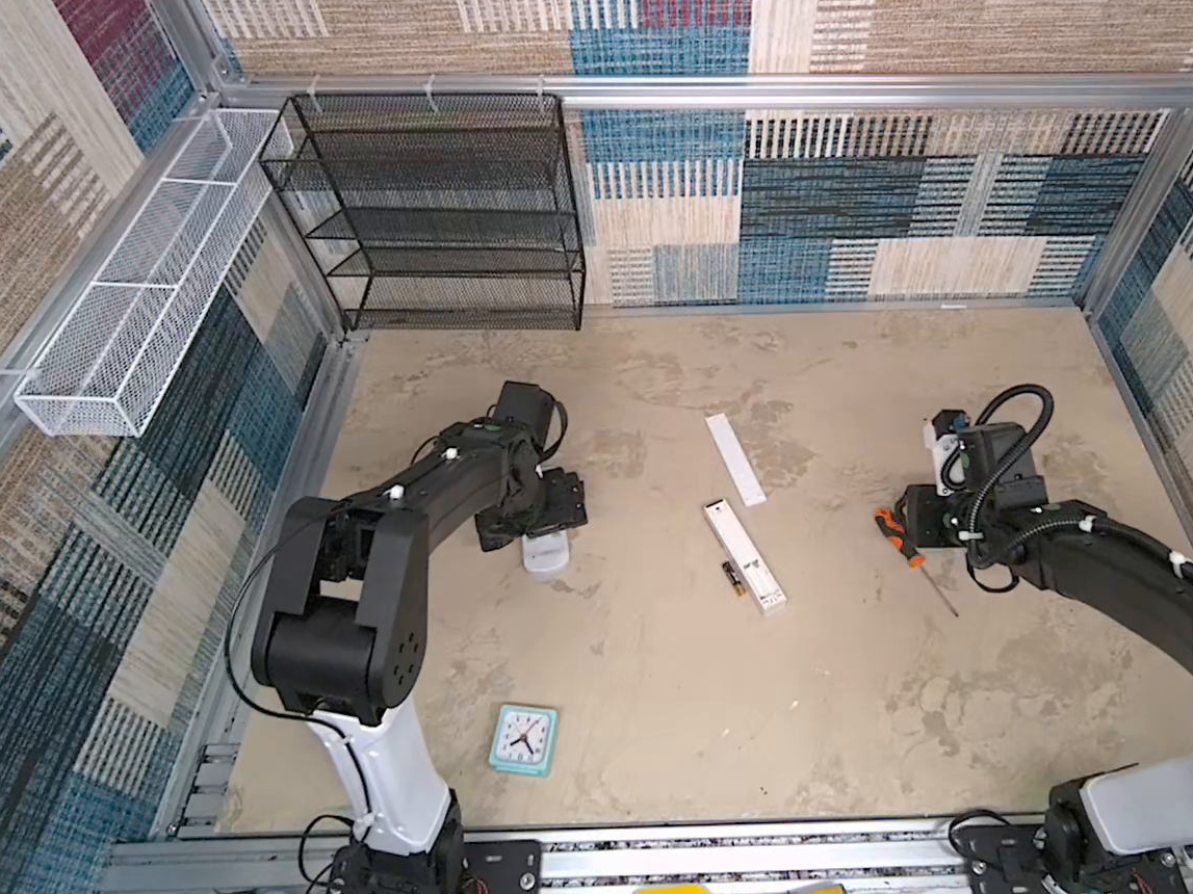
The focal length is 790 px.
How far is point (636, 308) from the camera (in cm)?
127.5
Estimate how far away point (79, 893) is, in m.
0.722
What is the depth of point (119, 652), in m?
0.784
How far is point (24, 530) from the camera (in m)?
0.677
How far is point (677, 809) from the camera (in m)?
0.789
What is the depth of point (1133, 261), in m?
1.185
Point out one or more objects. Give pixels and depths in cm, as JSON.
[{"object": "white wire mesh basket", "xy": [102, 375], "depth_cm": 70.9}, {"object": "teal square clock", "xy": [523, 735], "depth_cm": 81.4}, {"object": "black wire mesh shelf", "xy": [420, 211], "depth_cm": 112.9}]
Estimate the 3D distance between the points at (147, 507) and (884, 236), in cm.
101.2
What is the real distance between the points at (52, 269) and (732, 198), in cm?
78.4
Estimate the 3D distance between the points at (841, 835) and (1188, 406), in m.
0.723
